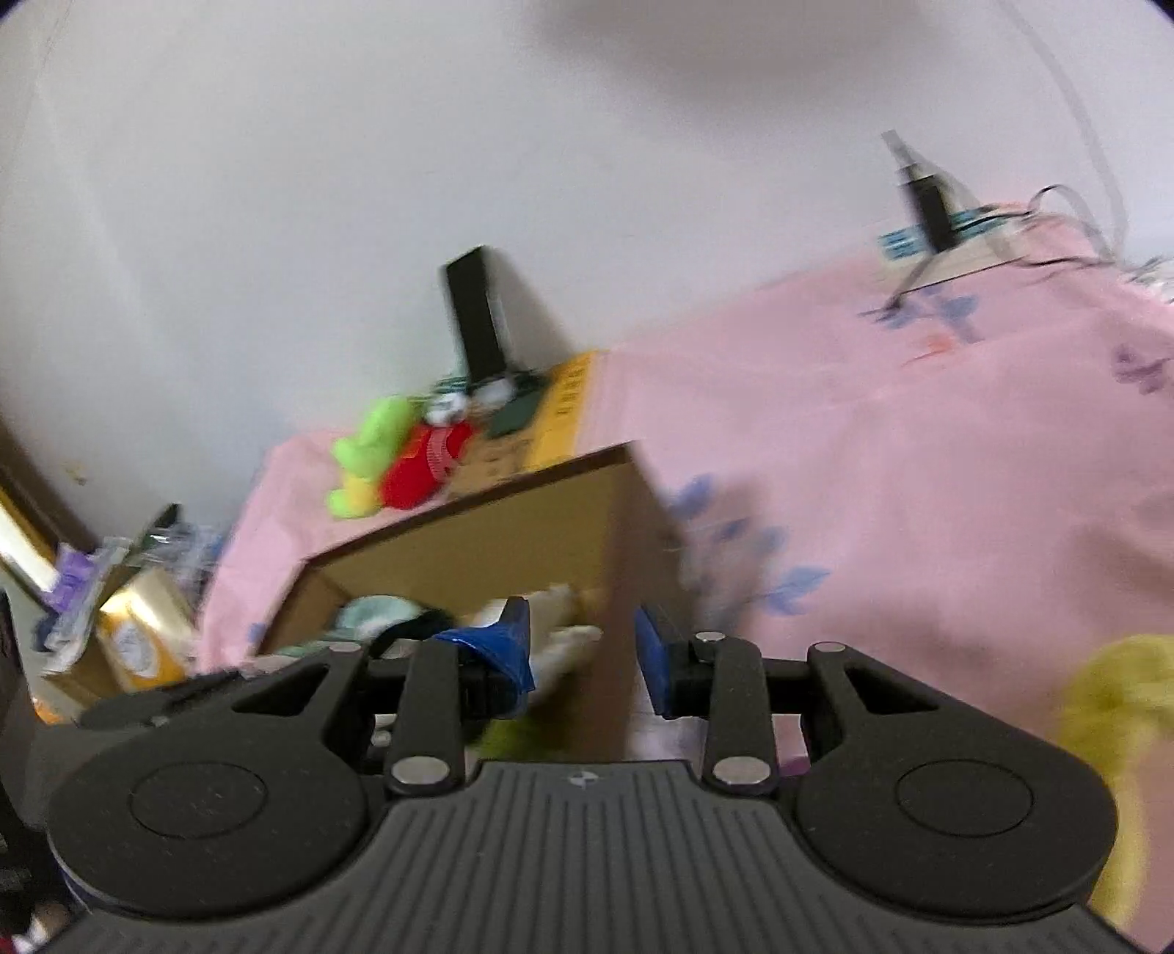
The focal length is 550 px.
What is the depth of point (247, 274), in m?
0.658
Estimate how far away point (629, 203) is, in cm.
55.1
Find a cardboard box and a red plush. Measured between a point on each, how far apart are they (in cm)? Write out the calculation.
Cardboard box: at (585, 521), depth ≈ 34.0 cm
Red plush: at (430, 455), depth ≈ 64.9 cm
Offset across the image ≈ 19.8 cm
Depth offset = 64.9 - 34.0 = 30.9 cm
Total distance = √(offset across the image² + depth offset²) = √(19.8² + 30.9²) = 36.7 cm
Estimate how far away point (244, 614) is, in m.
0.652
